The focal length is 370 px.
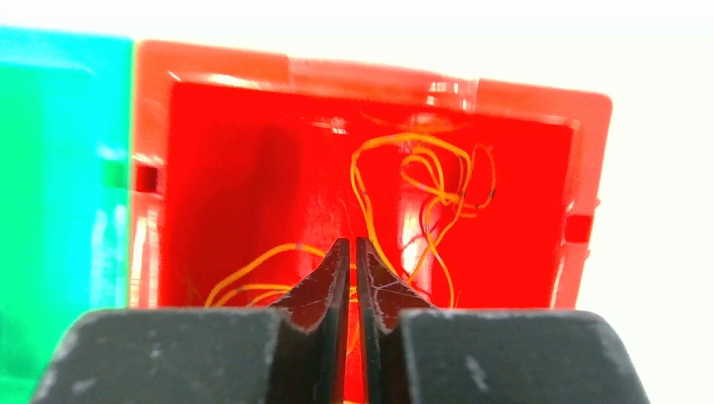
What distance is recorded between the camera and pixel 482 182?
151mm

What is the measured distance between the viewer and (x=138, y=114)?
90 mm

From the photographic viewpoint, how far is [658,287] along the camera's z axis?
0.176 meters

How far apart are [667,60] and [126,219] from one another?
8.73 inches

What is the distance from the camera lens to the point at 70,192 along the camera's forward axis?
0.171m

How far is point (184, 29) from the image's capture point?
163 millimetres

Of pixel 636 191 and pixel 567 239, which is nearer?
pixel 567 239

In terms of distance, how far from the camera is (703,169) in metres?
0.168

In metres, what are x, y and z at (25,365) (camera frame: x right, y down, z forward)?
(-0.165, 0.082, 0.182)

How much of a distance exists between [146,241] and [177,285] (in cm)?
1.7

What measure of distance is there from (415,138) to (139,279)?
0.113 meters

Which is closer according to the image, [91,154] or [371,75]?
[371,75]

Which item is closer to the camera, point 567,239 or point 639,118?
point 567,239

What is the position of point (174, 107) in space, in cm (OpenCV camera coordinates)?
(-4.6, -2.4, 9.1)

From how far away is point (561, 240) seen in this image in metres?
0.095

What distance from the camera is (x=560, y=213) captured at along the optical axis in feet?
0.310

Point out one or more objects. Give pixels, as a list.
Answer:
- red bin (219,168)
